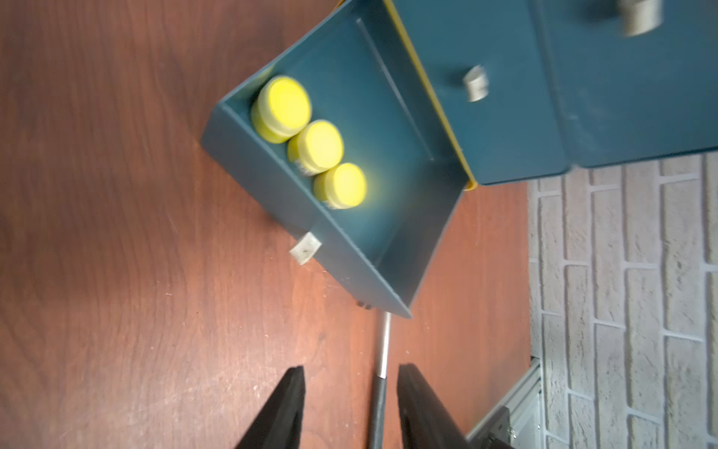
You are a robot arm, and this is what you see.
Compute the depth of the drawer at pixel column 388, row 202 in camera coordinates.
25.9 centimetres
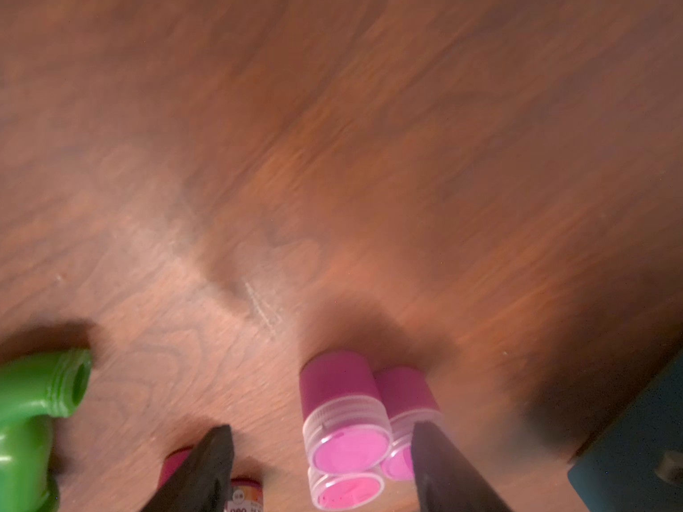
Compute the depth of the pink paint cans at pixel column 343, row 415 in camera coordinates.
10.6 centimetres
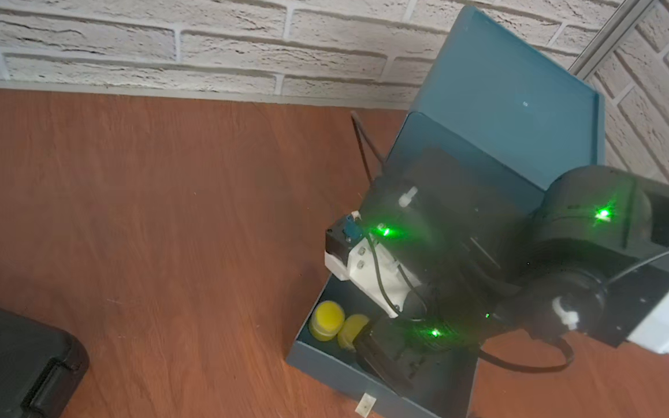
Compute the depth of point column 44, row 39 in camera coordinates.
50.2 centimetres
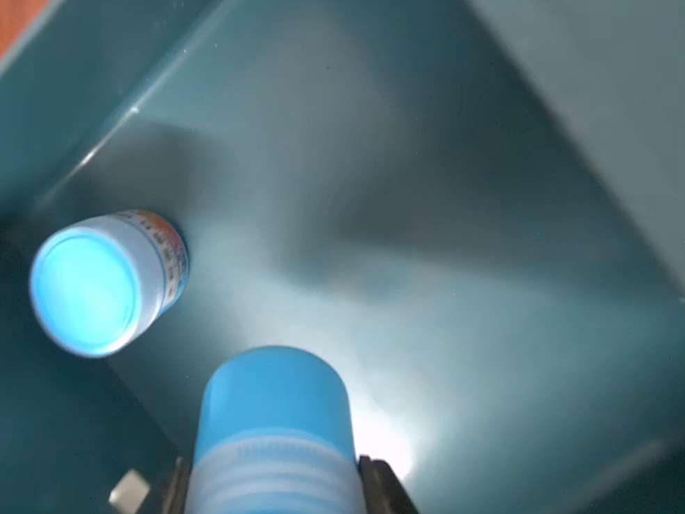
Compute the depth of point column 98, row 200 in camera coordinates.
16.1 centimetres
